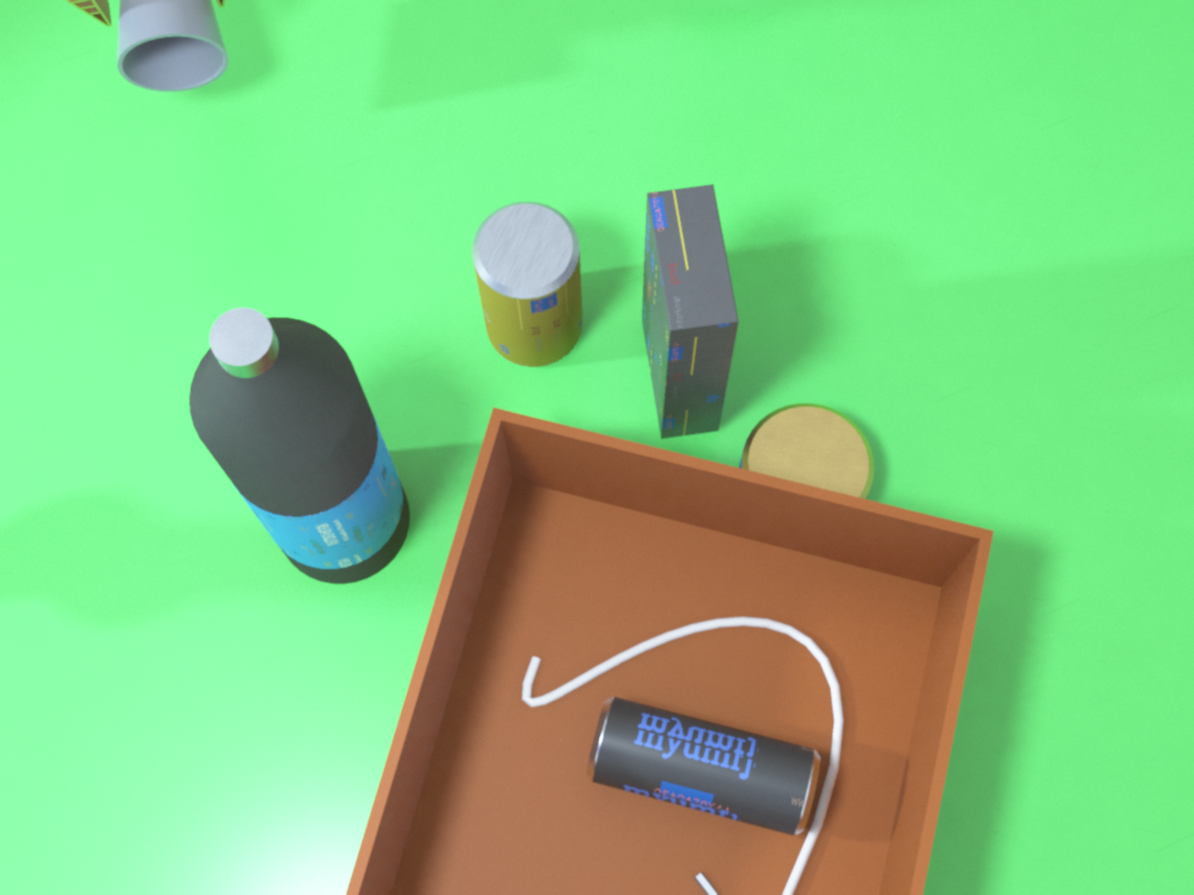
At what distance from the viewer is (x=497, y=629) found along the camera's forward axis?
41.16 inches

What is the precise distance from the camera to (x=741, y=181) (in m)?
1.150

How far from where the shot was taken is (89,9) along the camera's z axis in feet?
3.406

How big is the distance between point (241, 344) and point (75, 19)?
54.0cm

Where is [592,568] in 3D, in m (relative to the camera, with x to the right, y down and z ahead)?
(-0.003, 0.078, 1.058)

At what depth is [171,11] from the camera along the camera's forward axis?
40.65 inches

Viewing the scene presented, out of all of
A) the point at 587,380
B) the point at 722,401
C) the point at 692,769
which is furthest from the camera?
the point at 587,380

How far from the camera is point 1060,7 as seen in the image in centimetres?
119.3

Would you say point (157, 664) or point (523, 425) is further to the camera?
point (157, 664)

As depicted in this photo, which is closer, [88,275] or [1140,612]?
[1140,612]

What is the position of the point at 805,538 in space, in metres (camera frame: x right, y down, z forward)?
(0.131, 0.057, 1.029)

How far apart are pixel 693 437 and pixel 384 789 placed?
12.87 inches

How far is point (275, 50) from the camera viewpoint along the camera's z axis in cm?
118.8

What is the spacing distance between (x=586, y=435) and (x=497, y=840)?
10.14 inches

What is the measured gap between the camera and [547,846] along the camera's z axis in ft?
3.286

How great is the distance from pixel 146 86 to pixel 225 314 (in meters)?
0.363

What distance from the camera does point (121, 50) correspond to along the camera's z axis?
1.036 m
